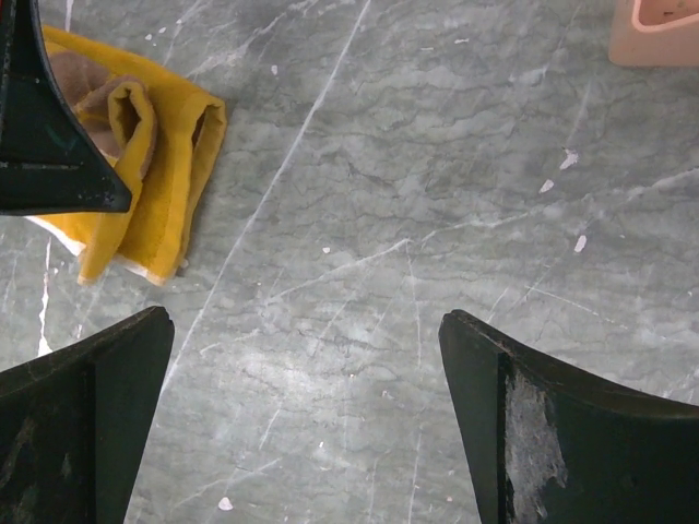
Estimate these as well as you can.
The distance from the camera to the point at x=202, y=290 is 29.5 cm.
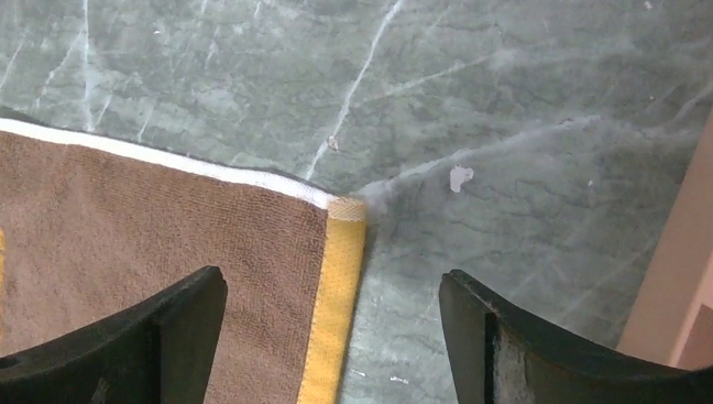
The distance from the camera to the point at x=167, y=367 is 10.1 cm.
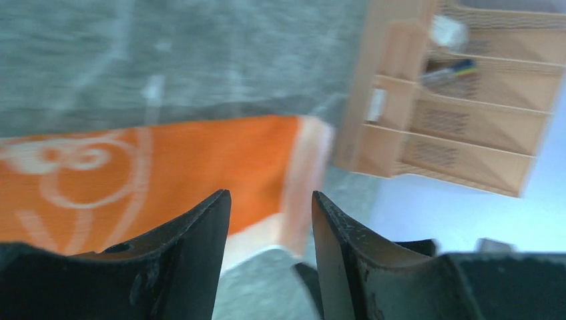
The distance from the camera to the point at x=422, y=23 is 43.6 cm.
